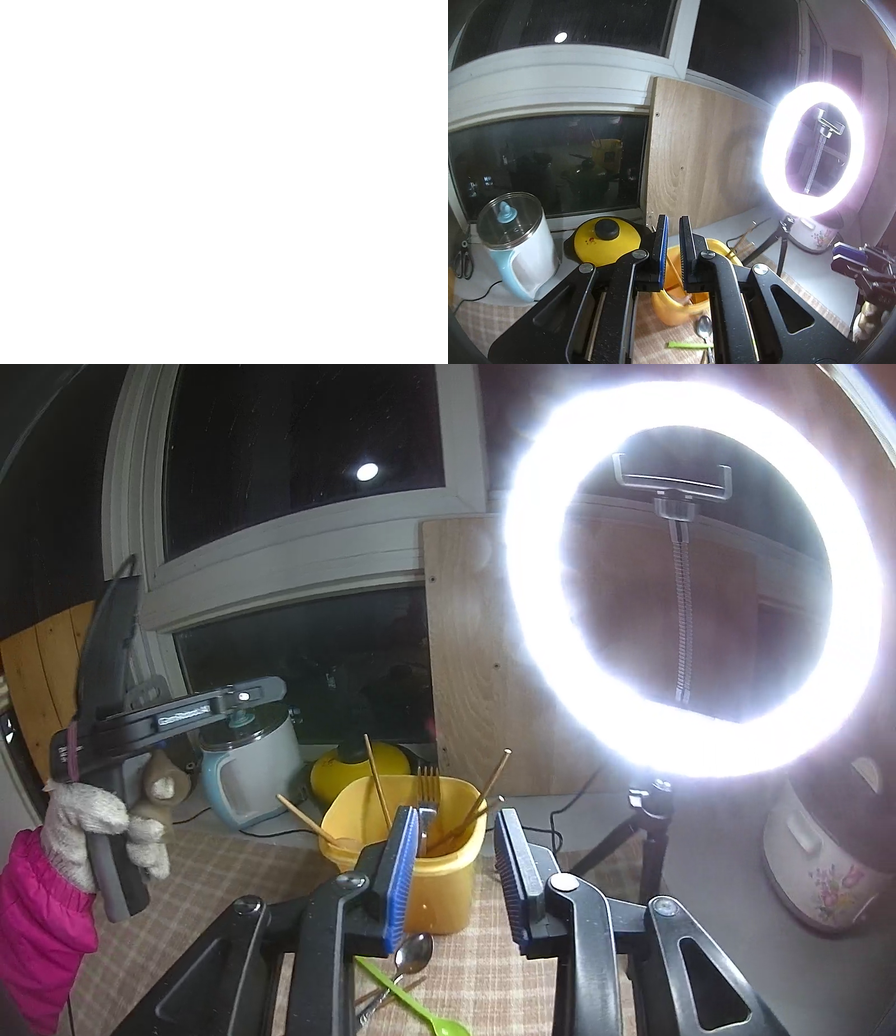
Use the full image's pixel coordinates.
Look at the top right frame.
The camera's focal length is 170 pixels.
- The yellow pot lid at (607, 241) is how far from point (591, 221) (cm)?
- 8 cm.
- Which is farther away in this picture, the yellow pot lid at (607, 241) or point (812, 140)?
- The yellow pot lid at (607, 241).
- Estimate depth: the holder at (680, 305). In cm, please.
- 17 cm.
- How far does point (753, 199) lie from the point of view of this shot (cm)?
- 68 cm.
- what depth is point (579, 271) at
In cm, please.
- 6 cm.
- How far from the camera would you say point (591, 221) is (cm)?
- 35 cm.
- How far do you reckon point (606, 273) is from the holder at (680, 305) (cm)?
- 16 cm.
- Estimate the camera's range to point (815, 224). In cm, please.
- 40 cm.
